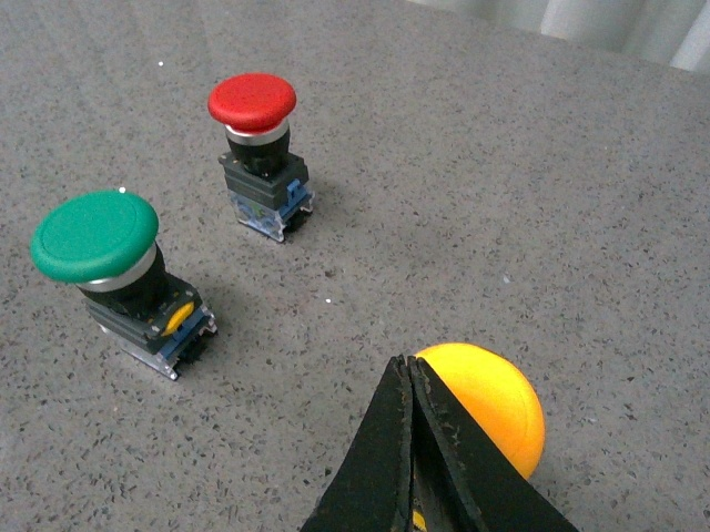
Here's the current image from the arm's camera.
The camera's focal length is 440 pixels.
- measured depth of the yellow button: 10.6 centimetres
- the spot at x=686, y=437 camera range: 17.9 centimetres
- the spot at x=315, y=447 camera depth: 17.5 centimetres
